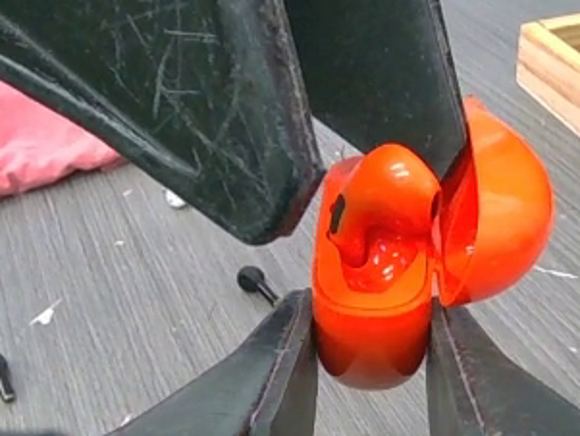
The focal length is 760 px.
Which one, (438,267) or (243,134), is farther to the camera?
(438,267)

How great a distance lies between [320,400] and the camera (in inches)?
14.64

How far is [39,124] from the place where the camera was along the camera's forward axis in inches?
22.61

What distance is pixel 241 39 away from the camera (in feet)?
0.294

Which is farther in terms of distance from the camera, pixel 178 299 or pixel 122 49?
pixel 178 299

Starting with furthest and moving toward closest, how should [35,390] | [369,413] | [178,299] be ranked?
1. [178,299]
2. [35,390]
3. [369,413]

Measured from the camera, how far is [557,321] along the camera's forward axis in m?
0.397

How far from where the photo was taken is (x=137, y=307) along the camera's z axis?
43.9 cm

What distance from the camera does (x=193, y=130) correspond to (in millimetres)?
96

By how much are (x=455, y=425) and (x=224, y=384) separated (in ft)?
0.101

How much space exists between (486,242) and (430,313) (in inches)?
0.74

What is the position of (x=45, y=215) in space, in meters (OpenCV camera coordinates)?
(-0.159, -0.002, 0.521)

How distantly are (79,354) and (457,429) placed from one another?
0.361 metres

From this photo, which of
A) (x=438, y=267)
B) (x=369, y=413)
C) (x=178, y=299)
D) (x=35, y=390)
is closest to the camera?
(x=438, y=267)

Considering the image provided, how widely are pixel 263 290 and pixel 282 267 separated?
0.026 m

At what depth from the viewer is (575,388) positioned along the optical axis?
0.360m

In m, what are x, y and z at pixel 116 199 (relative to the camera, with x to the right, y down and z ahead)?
(-0.115, -0.012, 0.529)

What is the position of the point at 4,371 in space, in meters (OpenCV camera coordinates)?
(-0.144, 0.078, 0.405)

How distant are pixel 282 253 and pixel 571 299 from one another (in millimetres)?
173

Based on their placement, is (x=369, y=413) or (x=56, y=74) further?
(x=369, y=413)

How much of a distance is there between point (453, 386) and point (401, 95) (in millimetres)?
58

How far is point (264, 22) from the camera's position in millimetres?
89

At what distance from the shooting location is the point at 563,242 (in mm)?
449
